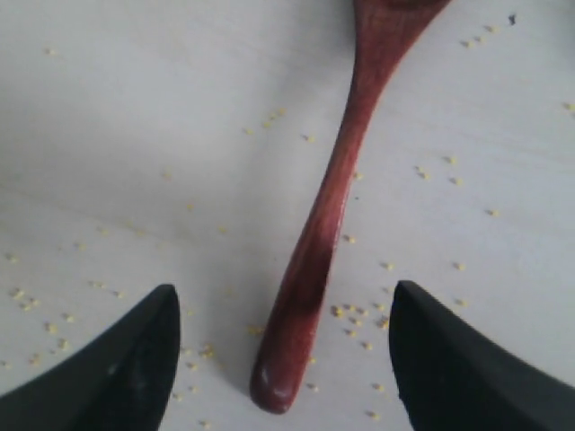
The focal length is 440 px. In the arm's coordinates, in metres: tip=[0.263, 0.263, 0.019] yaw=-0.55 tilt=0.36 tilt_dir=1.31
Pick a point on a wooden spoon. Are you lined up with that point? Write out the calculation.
Wooden spoon: at (388, 24)
Spot straight below the gripper: (290, 295)
Gap right in the picture ≈ 0.029 m
Gap up in the picture ≈ 0.086 m
Picture right, in the arm's axes = (cos(yaw), sin(yaw)) = (cos(-0.55), sin(-0.55)) = (0.853, -0.523)
Picture up, in the arm's axes = (-sin(yaw), cos(yaw)) = (0.523, 0.853)
Move = gap right × picture right + gap up × picture up = 0.029 × (0.853, -0.523) + 0.086 × (0.523, 0.853) = (0.070, 0.058) m
Goal = tip + move = (0.263, 0.263) + (0.070, 0.058) = (0.333, 0.321) m
Length of the move = √(0.070² + 0.058²) = 0.091 m
Lined up (within 0.02 m)? 0.091 ≥ 0.02, so no
